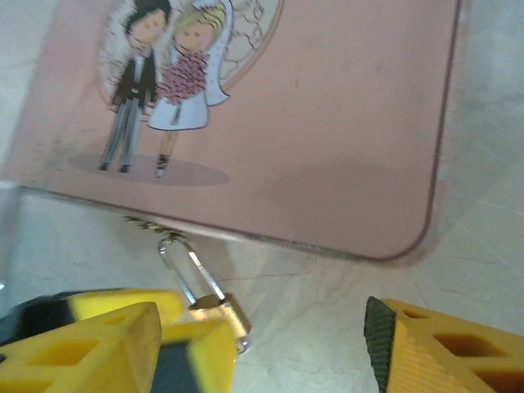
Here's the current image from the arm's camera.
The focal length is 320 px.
where's the tin seen at (327, 123) from the tool tip, lateral vertical and depth
Report lengths in centimetres. Leave out the unit. Count right and down and forward as positive. [2.3, -4.6, 4.5]
How big is the sideways gap from the hand to the padlock seen at (219, 309), and which way? Report lengths in centimetres. Leave out the unit. Use signs: + is right. -2.4
How far is it, along the gripper's heading, from the fingertips to the padlock seen at (219, 309)? Report lengths in centimetres. Leave out the unit. 7.1
